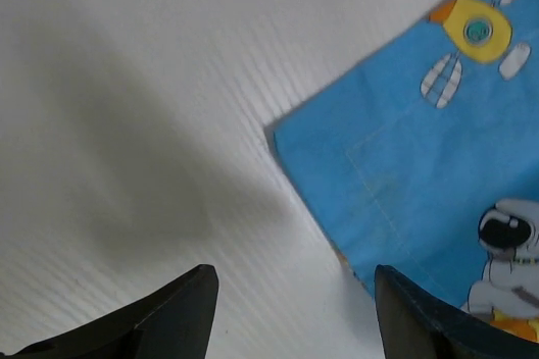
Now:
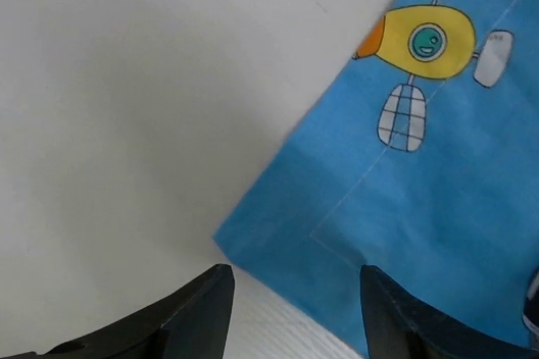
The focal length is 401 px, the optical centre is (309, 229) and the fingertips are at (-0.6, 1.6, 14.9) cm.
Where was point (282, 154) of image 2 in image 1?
[350, 74]
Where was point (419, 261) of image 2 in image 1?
[415, 193]
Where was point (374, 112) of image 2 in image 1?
[424, 68]
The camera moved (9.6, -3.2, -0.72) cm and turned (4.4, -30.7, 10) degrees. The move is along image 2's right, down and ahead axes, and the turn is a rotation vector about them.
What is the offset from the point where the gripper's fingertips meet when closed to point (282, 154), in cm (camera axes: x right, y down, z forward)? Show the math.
Match in image 1: (350, 74)
Lens distortion: small
Without the rotation = (350, 74) rotated by (-4.4, 30.7, -10) degrees = (565, 54)
Parallax in x = 565 − 282 = 283 px
Pixels from centre = 565 − 309 = 256 px
Depth = (focal length × move right − pixels from centre × move ahead) ÷ parallax = (401 × 9.6 − 256 × (-0.72)) ÷ 283 = (3849.6 − (-184.32)) ÷ 283 = 4033.92 ÷ 283 = 14.3 cm
Right of the camera = (x − centre x) × depth ÷ focal length = (282 − 309) × 14.3 ÷ 401 = -1.0 cm
Down from the camera = (y − centre y) × depth ÷ focal length = (154 − 229) × 14.3 ÷ 401 = -2.7 cm
Offset = (right, down, depth) − fingertips = (-1.0, -2.7, 14.3) − (-0.6, 1.6, 14.9) = (-0.4, -4.3, -0.6) cm
Would closing now pinch that exact spot? no
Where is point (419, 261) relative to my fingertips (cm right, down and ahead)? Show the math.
Match in image 1: (415, 193)
Lens distortion: small
Without the rotation = (415, 193) rotated by (-4.4, 30.7, -10) degrees = (704, 169)
Parallax in x = 704 − 419 = 285 px
Pixels from centre = 704 − 309 = 395 px
Depth = (focal length × move right − pixels from centre × move ahead) ÷ parallax = (401 × 9.6 − 395 × (-0.72)) ÷ 285 = (3849.6 − (-284.4)) ÷ 285 = 4134 ÷ 285 = 14.5 cm
Right of the camera = (x − centre x) × depth ÷ focal length = (419 − 309) × 14.5 ÷ 401 = 4.0 cm
Down from the camera = (y − centre y) × depth ÷ focal length = (261 − 229) × 14.5 ÷ 401 = 1.2 cm
Offset = (right, down, depth) − fingertips = (4.0, 1.2, 14.5) − (-0.6, 1.6, 14.9) = (4.6, -0.4, -0.4) cm
Would closing now pinch that exact spot? maybe
